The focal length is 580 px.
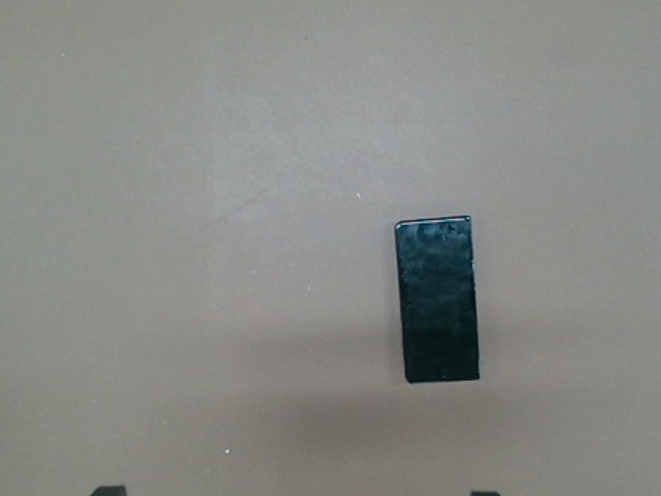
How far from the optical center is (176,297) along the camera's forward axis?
0.564 m

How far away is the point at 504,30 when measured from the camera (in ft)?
1.784

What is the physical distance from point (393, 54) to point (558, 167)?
186mm

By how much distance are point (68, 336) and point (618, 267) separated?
1.765 ft

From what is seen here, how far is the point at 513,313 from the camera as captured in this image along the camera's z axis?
55.2 cm

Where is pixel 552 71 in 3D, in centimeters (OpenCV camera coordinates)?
(20.5, -16.3, 54.3)

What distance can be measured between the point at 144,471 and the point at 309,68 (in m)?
0.426

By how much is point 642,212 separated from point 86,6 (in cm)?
55.5

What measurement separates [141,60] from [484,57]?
31.9 centimetres

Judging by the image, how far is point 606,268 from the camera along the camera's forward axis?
0.547 meters

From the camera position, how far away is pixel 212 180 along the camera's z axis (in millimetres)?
559

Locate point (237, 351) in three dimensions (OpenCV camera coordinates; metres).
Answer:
(-0.090, 0.102, 0.563)

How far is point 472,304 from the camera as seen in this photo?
0.548 m

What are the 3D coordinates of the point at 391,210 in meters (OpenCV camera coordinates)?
(0.058, -0.035, 0.554)

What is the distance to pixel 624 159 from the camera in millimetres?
543

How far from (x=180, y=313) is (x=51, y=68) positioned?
26.0cm

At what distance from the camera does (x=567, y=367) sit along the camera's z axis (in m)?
0.551

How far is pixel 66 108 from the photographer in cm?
56.2
